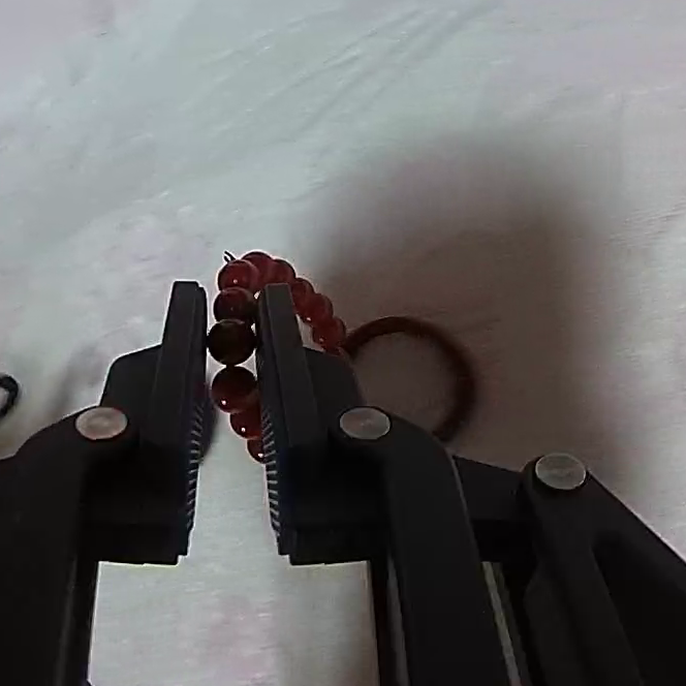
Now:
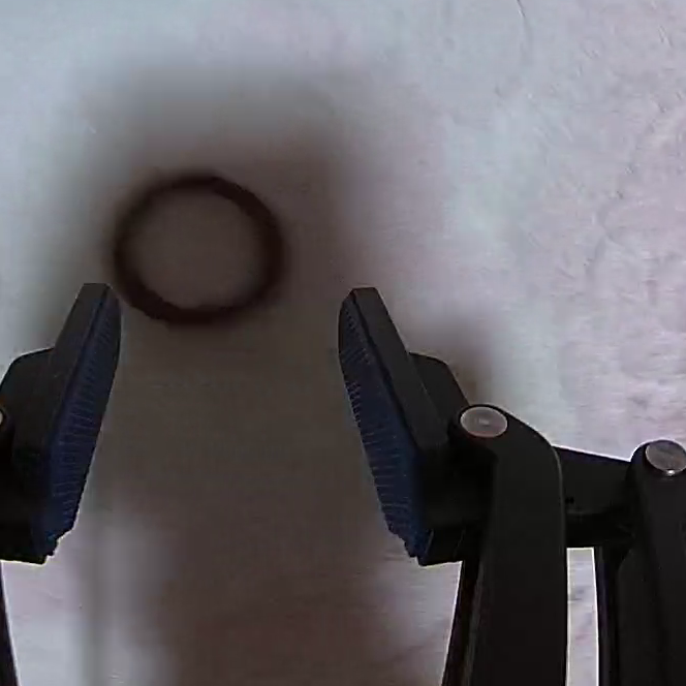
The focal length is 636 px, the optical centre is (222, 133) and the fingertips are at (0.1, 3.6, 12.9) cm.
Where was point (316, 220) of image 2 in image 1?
[499, 357]
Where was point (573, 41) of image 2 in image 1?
out of view
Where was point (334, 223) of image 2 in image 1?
[516, 360]
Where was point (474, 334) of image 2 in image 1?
[634, 456]
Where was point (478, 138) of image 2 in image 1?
[647, 269]
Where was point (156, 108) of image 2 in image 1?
[355, 250]
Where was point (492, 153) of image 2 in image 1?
[659, 282]
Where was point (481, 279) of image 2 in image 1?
[644, 405]
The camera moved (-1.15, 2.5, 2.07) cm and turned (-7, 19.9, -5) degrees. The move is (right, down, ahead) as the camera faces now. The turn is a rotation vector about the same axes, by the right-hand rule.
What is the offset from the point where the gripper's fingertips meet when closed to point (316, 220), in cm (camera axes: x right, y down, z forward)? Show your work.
Same point in image 1: (499, 357)
Lens distortion: too large to triangulate
Depth by eye ≈ 17.4 cm
Right of the camera = (x - centre x) * depth / focal length = (316 - 222) * 17.4 / 636 = 2.6 cm
Down from the camera = (y - centre y) * depth / focal length = (220 - 133) * 17.4 / 636 = 2.4 cm
Offset = (right, down, depth) - fingertips = (2.6, 2.4, 17.4) - (0.1, 3.6, 12.9) = (2.5, -1.2, 4.5) cm
Between the fingers? no
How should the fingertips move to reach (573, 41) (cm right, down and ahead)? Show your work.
Same point in image 1: out of view, so can't triangulate
Depth by eye ≈ 17.2 cm
Right of the camera ≈ 10.8 cm
Down from the camera ≈ -2.8 cm
Offset = (right, down, depth) - fingertips = (10.8, -2.8, 17.2) - (0.1, 3.6, 12.9) = (10.7, -6.4, 4.3) cm
Between the fingers? no
